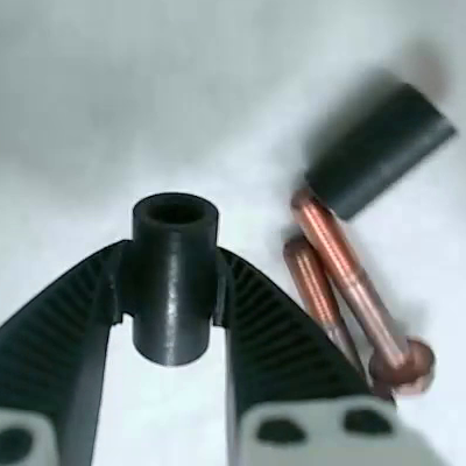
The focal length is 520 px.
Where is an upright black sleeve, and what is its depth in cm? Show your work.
Location: (175, 280)
Opposite edges: (167, 193), (167, 366)
Size in the image = 366 - 193 = 173 px
Physical size ≈ 4.1 cm
Depth = focal length * physical size / size in the image = 520 * 4.1 / 173 = 12.3 cm
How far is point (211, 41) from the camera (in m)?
0.13
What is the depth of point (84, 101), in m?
0.14
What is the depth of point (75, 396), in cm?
8.5
